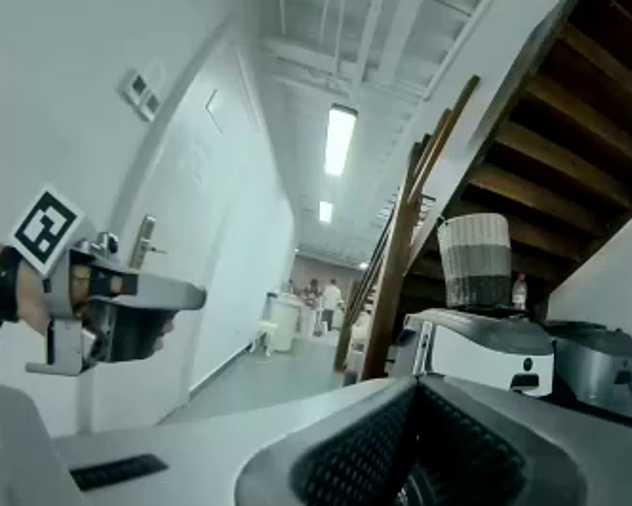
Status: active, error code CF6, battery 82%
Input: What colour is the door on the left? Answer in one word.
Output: White
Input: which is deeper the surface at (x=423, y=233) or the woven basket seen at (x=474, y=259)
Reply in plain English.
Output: Comparing the woven basket seen at (x=474, y=259) and the surface at (x=423, y=233), the more distant object is the surface at (x=423, y=233).
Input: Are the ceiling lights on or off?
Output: They are on
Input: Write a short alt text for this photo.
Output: Hallway with a staircase, seen past a gripper
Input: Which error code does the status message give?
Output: The error code is CF6.
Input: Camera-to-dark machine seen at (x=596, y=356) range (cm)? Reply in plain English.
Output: The dark machine seen at (x=596, y=356) is at a depth of 90 cm.
